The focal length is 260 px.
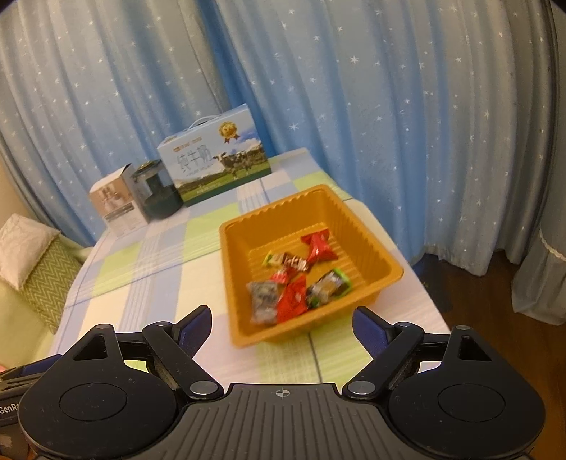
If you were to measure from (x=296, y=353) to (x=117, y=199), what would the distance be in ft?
2.271

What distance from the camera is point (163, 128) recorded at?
0.926 metres

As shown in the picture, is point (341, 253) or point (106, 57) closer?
point (341, 253)

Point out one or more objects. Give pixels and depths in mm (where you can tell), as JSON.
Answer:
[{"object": "orange plastic tray", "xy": [321, 207], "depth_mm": 507}, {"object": "cow", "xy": [236, 162], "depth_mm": 732}, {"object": "green-edged sweet", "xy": [328, 286], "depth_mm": 352}, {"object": "cushion", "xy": [28, 256]}]

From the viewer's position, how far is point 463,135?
80.1 cm

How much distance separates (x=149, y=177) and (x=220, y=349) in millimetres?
568

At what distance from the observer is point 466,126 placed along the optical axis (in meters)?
0.774

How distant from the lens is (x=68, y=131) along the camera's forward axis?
0.899 m

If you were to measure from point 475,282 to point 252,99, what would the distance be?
4.145 feet

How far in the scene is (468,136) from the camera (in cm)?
79.0

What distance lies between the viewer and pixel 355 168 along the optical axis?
0.958 meters

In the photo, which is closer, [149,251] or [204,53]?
[149,251]

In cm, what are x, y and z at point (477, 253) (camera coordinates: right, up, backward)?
(90.2, -9.4, -101.7)

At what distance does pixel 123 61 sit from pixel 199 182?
1.996 ft

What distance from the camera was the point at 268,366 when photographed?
316mm

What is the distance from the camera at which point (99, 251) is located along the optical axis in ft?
2.434

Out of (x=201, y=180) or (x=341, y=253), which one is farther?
(x=201, y=180)

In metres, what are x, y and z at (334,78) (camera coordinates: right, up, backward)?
(0.166, 0.489, -0.761)
